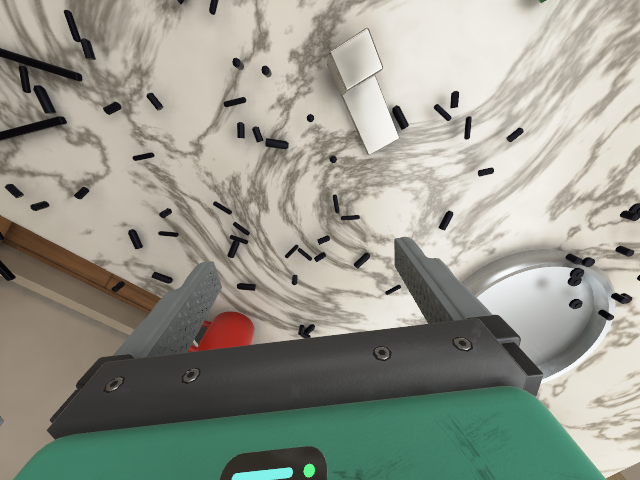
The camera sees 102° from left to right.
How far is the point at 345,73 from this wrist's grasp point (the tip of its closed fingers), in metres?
0.250

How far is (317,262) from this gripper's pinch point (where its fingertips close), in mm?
296

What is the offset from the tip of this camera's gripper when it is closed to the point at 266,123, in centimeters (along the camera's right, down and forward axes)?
(-6.6, -17.8, 20.3)

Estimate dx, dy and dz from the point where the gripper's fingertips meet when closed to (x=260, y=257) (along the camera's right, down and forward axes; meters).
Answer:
(-0.094, 0.016, 0.287)

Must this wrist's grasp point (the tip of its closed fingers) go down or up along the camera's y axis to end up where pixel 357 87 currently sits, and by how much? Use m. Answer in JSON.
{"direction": "up", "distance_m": 0.217}

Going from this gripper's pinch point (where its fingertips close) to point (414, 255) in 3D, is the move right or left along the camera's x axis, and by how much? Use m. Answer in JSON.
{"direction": "right", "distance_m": 0.058}

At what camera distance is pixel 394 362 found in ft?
0.213

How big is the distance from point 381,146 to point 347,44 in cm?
13.3

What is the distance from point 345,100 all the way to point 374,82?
4.3cm

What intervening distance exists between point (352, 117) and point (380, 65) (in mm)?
73

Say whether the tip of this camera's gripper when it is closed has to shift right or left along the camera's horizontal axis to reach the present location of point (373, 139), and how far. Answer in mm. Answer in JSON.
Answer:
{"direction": "right", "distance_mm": 85}

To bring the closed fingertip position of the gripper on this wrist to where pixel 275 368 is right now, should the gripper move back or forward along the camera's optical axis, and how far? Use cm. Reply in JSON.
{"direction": "back", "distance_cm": 9.6}

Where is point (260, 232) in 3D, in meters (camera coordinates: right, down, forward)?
(-0.098, -0.012, 0.433)

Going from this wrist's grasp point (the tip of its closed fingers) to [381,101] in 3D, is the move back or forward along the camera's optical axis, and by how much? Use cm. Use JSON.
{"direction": "forward", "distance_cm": 18.9}

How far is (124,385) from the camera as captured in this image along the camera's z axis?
0.069 m

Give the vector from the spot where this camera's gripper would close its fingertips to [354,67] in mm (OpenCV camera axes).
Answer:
(48, -212, 135)

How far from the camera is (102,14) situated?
1.030 ft

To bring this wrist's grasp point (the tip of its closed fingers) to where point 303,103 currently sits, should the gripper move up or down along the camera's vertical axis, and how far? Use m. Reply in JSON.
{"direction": "up", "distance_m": 0.202}

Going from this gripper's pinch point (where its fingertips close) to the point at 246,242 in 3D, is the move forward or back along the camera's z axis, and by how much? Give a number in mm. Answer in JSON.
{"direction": "forward", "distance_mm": 250}

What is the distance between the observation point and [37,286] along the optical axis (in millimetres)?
1190
